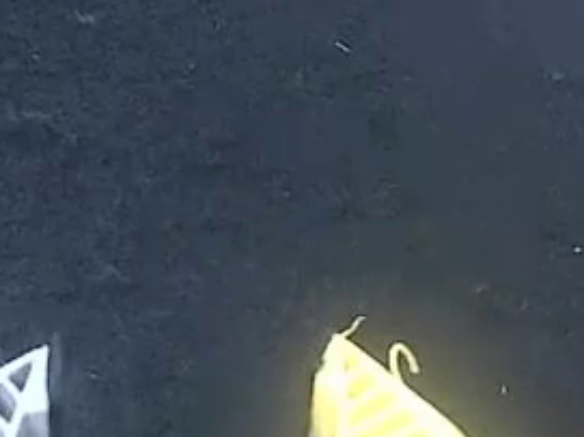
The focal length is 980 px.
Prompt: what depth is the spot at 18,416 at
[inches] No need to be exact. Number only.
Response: 5

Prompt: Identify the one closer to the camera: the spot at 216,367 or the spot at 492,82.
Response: spot at 216,367

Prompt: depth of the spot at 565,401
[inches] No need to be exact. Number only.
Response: 9

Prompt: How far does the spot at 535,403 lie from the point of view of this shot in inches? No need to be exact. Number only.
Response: 9

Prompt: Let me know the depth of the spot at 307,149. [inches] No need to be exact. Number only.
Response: 9

